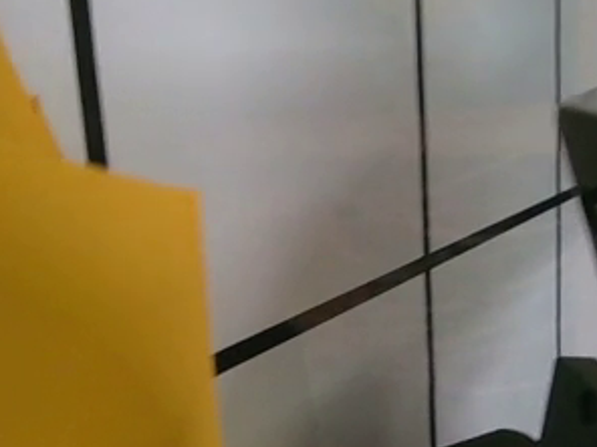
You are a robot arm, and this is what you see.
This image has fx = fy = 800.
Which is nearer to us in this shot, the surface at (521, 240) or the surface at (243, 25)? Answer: the surface at (243, 25)
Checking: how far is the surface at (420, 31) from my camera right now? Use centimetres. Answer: around 18.7 centimeters
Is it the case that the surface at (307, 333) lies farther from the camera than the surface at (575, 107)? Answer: yep
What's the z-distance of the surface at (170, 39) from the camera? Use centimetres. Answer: around 12.0 centimeters
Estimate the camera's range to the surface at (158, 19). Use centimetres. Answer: around 11.8 centimeters
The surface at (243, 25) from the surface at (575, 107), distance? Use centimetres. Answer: around 5.4 centimeters
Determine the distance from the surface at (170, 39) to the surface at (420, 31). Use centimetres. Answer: around 8.4 centimeters
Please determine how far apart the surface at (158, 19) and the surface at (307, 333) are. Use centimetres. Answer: around 6.7 centimeters
